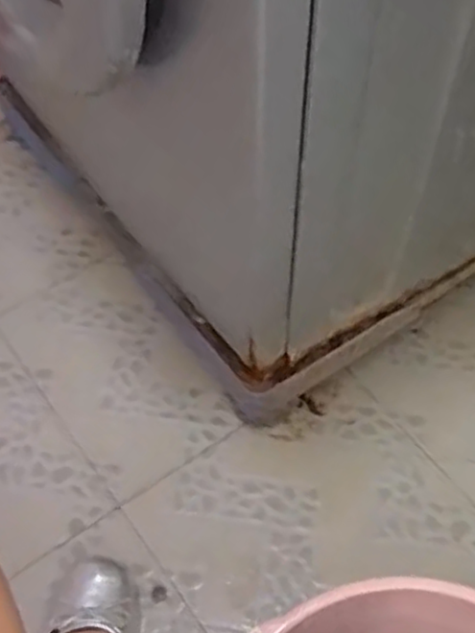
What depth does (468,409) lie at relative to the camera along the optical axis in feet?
2.651

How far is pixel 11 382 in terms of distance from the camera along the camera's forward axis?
0.844 meters

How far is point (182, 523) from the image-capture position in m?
0.740

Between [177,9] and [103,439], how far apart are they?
0.456 m

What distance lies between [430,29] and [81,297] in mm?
547

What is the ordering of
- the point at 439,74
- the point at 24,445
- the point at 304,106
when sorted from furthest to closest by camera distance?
the point at 24,445 → the point at 439,74 → the point at 304,106

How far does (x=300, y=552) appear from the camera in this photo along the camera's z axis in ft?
2.350

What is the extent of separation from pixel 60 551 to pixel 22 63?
2.005 ft

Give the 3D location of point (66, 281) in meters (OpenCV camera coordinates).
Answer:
(-0.211, -0.038, 0.917)

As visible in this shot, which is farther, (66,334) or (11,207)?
(11,207)

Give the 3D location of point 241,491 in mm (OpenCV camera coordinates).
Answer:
(4, 190, 762)

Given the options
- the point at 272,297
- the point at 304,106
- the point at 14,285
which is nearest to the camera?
the point at 304,106

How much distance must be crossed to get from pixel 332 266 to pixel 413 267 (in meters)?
0.131

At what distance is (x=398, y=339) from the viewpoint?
0.850m

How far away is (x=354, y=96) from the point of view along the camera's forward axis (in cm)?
48.5

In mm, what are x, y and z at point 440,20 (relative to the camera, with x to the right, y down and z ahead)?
(127, -180, 482)

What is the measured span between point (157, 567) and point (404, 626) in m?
0.260

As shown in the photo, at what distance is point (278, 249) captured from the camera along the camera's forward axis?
0.574 metres

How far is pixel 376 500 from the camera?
0.752 metres

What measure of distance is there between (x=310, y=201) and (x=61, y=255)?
0.504 meters

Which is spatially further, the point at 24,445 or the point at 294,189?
the point at 24,445

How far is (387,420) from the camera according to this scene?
80.3cm

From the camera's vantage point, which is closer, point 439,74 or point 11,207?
point 439,74
